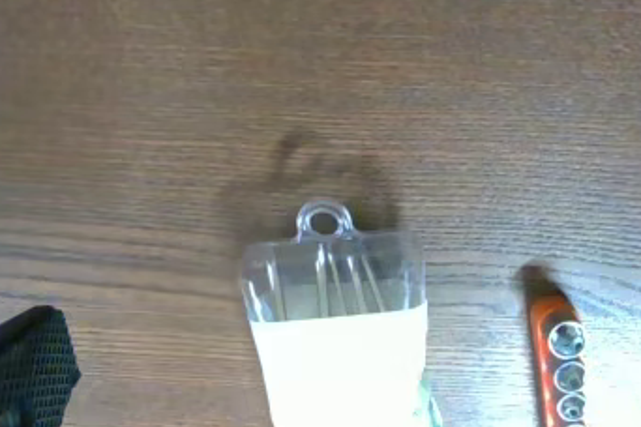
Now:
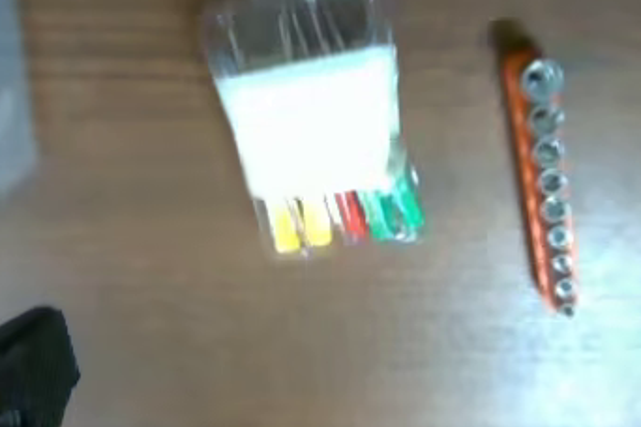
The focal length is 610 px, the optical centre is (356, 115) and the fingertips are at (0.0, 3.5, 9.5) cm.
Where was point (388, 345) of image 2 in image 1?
out of view
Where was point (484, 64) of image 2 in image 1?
[512, 306]
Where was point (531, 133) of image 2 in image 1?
[556, 386]
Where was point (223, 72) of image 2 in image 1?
[259, 313]
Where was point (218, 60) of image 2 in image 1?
[255, 299]
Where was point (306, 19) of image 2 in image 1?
[344, 272]
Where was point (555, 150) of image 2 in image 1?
[579, 406]
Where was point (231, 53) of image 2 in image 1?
[269, 297]
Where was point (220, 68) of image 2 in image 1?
[256, 312]
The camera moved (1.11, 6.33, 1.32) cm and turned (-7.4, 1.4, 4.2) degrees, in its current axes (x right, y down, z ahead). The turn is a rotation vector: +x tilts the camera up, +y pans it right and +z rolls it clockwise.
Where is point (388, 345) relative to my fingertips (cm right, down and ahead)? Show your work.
Match in image 1: out of view, so can't triangulate
Depth ≈ 29.1 cm
Right of the camera = (x − centre x) × depth / focal length = (388 − 356) × 29.1 / 610 = 1.5 cm
Down from the camera = (y − centre y) × depth / focal length = (345 − 115) × 29.1 / 610 = 11.0 cm
Offset = (right, down, depth) − fingertips = (1.5, 11.0, 29.1) − (0.0, 3.5, 9.5) = (1.5, 7.5, 19.6) cm
Between the fingers? no
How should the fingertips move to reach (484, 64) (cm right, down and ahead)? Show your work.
Match in image 1: (512, 306)
Lens distortion: small
With the camera's turn undone = (512, 306) rotated by (7.4, -1.4, -4.2) degrees = (502, 211)
Shift in y = 211 − 64 = 147 px
Pixels from centre = 211 − 115 = 96 px
Depth = (focal length × move down − pixels from centre × move ahead) / shift = (610 × 6.33 − 96 × 1.32) / 147 = (3861.3 − 126.72) / 147 = 3734.58 / 147 = 25.4 cm
Right of the camera = (x − centre x) × depth / focal length = (484 − 356) × 25.4 / 610 = 5.3 cm
Down from the camera = (y − centre y) × depth / focal length = (64 − 115) × 25.4 / 610 = -2.1 cm
Offset = (right, down, depth) − fingertips = (5.3, -2.1, 25.4) − (0.0, 3.5, 9.5) = (5.3, -5.6, 15.9) cm
Between the fingers? no
